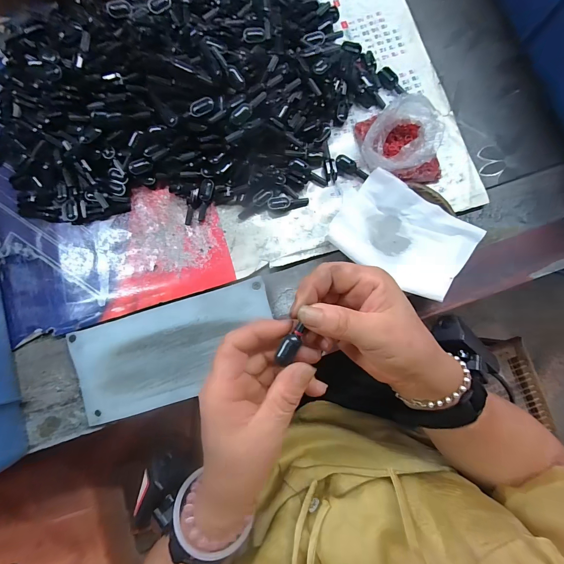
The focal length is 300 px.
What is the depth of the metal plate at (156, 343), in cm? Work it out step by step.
Edge pixels: (77, 375), (271, 316)
Real size ≈ 20.0 cm
Apparent size = √((271 - 77)² + (375 - 316)²) = 203 px
Depth = focal length · real size / apparent size = 300 · 20.0 / 203 = 29.6 cm
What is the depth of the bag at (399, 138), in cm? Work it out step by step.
Edge pixels: (404, 93), (404, 182)
Real size ≈ 9.0 cm
Apparent size = 182 - 93 = 89 px
Depth = focal length · real size / apparent size = 300 · 9.0 / 89 = 30.3 cm
